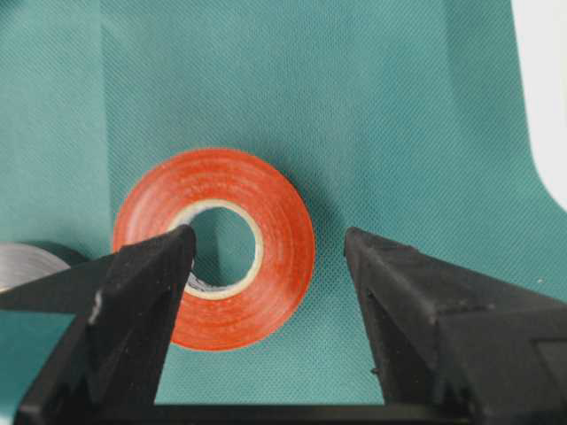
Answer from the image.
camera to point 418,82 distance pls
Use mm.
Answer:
222 millimeters
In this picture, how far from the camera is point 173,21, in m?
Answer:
0.228 meters
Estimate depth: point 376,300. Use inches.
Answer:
5.2 inches
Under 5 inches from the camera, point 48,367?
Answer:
Yes
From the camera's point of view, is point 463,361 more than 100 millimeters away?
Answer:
No
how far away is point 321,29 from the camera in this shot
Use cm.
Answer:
22.4 centimeters
